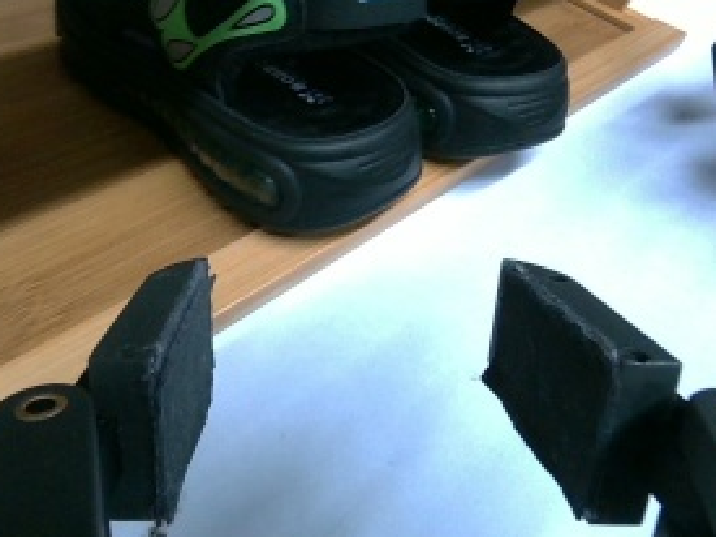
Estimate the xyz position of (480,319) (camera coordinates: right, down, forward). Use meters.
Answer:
(0.038, 0.016, 0.184)

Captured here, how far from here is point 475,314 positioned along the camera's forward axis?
0.607 ft

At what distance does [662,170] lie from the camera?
0.834ft

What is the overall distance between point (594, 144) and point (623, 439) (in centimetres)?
21.0

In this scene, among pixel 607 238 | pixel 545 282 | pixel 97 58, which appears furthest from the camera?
pixel 607 238

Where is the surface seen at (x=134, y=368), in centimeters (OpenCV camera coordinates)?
(-2.7, 1.2, 6.6)

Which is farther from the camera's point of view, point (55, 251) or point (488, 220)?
point (488, 220)

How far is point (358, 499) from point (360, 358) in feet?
0.131

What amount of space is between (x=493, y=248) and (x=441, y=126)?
47mm

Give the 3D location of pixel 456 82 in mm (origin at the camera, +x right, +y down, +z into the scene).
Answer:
(33, -63, 194)

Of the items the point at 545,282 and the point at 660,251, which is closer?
the point at 545,282

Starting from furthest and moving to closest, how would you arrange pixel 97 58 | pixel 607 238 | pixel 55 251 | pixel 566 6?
pixel 566 6 → pixel 607 238 → pixel 97 58 → pixel 55 251

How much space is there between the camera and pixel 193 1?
0.162m

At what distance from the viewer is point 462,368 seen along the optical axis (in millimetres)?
171

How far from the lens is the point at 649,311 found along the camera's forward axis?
0.200 meters

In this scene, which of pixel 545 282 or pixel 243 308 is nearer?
pixel 545 282

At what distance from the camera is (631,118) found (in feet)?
0.908

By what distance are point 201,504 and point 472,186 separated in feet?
0.497

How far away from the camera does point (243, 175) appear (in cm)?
16.7

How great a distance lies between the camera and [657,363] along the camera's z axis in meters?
0.072

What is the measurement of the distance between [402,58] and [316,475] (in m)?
0.141

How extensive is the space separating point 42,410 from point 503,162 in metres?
0.207

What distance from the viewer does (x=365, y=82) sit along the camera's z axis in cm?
18.6
